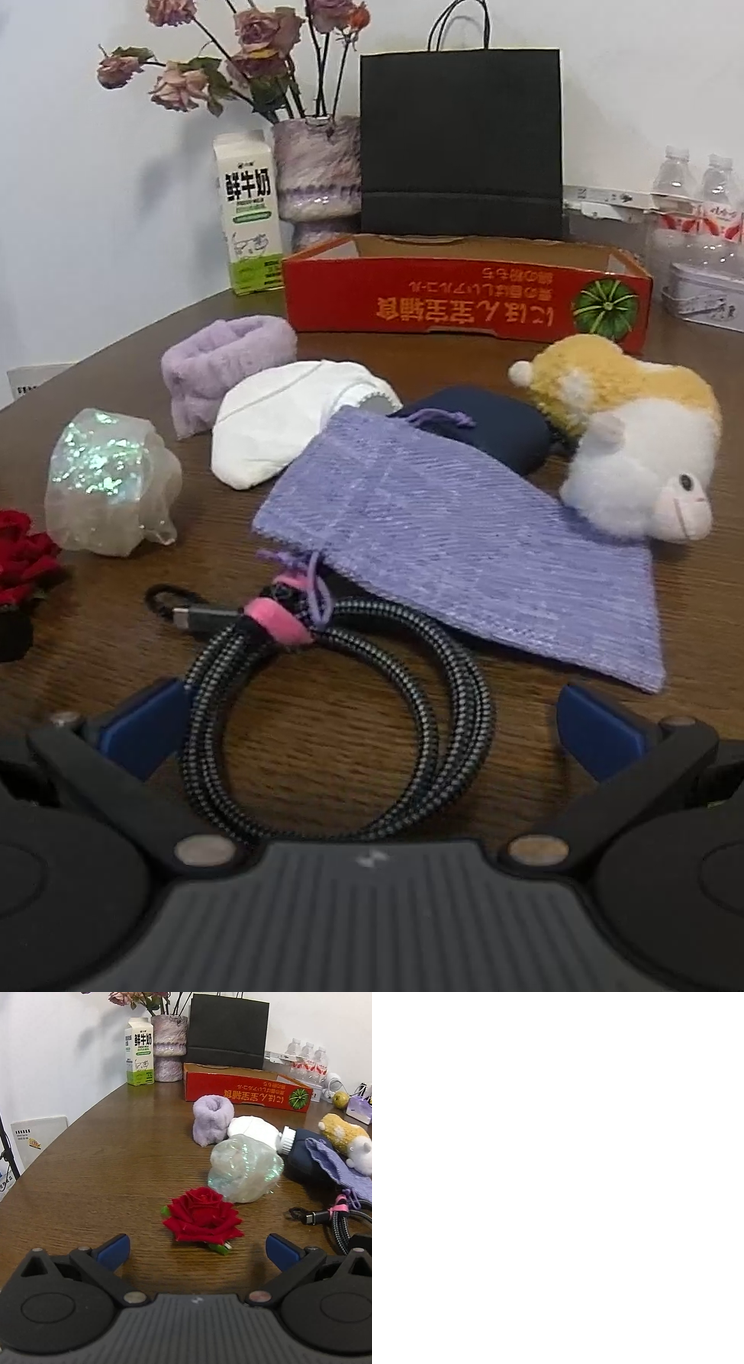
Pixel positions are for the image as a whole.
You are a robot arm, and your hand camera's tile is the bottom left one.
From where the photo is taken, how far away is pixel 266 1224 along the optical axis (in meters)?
0.181

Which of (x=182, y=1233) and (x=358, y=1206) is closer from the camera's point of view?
(x=182, y=1233)

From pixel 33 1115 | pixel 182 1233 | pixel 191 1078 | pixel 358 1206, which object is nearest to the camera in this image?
pixel 182 1233

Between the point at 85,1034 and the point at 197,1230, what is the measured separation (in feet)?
2.976

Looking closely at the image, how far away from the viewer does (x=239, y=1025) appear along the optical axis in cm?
54.7

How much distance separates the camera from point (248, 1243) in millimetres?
165

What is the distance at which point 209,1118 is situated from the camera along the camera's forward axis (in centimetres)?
26.5

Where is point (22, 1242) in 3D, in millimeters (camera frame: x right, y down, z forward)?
(-154, 58, 151)

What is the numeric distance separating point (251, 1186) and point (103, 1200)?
142 millimetres

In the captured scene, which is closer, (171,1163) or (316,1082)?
(171,1163)

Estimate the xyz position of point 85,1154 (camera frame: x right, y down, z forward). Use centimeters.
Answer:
(-14.2, -3.3, 27.5)

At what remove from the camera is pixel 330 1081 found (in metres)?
0.648

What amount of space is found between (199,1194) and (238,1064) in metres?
0.625

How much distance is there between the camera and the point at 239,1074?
63.3 centimetres

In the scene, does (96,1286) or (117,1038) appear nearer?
(96,1286)

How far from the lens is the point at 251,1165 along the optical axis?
0.174m

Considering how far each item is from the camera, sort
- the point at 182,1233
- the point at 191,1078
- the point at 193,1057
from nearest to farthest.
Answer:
the point at 182,1233, the point at 191,1078, the point at 193,1057

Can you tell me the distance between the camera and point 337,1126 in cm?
27.9

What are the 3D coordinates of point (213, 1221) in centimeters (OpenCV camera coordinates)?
(1.9, 3.0, 14.7)

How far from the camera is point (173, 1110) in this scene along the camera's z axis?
419mm

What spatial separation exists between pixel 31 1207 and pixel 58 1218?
0.153 feet

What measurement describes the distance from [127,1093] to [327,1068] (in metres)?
0.761

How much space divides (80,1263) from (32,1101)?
43.93 inches
